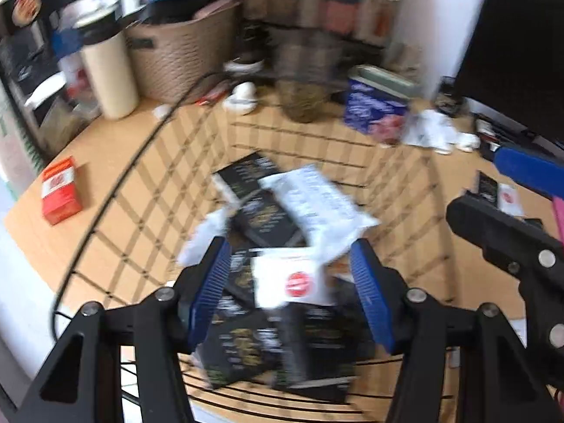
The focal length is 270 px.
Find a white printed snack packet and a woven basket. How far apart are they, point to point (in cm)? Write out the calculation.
White printed snack packet: pixel (285, 274), depth: about 19.8 cm
Woven basket: pixel (170, 57), depth: about 32.6 cm
Difference across the image: about 29.5 cm
Depth difference = 32.6 - 19.8 = 12.8 cm
Distance = sqrt(difference across the image^2 + depth difference^2) = sqrt(29.5^2 + 12.8^2) = 32.2 cm
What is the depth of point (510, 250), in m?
0.06
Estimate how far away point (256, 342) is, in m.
0.15
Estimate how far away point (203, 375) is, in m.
0.14
